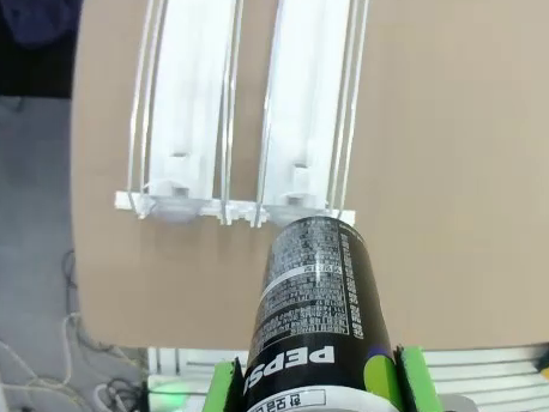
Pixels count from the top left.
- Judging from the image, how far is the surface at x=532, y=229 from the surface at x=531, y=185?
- Roughly 56 mm in a straight line.
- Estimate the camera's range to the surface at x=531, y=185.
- 456 mm from the camera.
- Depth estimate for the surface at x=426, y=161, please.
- The depth is 446 mm.
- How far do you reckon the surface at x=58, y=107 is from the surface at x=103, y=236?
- About 1061 mm.
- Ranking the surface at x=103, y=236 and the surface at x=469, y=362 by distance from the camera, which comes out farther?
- It would be the surface at x=469, y=362.
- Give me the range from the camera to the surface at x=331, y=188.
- 446 mm, roughly.
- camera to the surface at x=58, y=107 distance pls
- About 1289 mm from the camera.
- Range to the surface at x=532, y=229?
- The depth is 467 mm.
